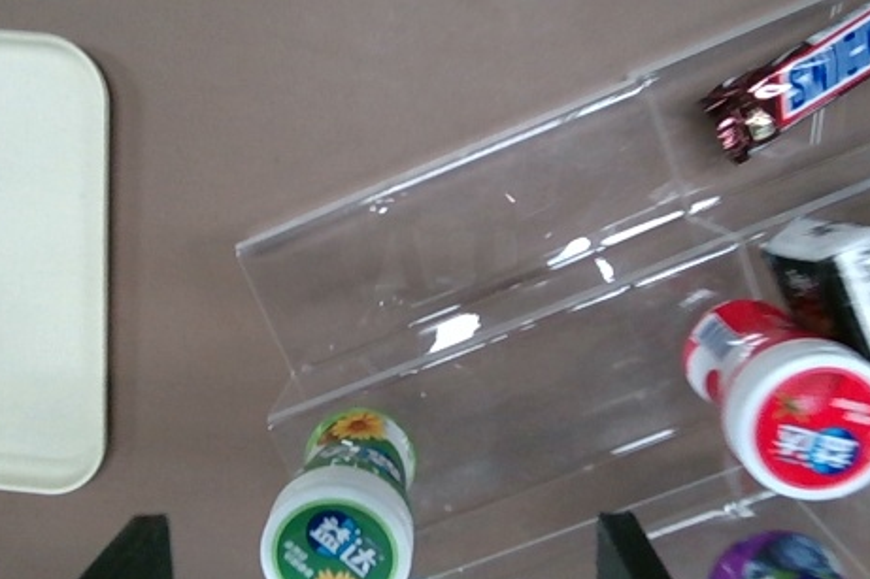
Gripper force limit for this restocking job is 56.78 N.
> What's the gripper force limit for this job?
The gripper force limit is 56.78 N.
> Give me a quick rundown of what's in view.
A clear plastic tiered rack sits at an angle on a brownish surface, holding a wrapped snack bar, a black and white item and a few round-topped containers. Part of a flat tray shows on the left, and two dark gripper fingers poke in at the bottom edge.
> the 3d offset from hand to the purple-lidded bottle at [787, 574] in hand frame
right 131 mm; down 64 mm; forward 88 mm
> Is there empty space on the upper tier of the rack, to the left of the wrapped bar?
Yes, that part of the tier is empty.
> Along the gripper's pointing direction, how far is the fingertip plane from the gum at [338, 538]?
around 98 mm
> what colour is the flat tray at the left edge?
Pale cream, slightly greenish
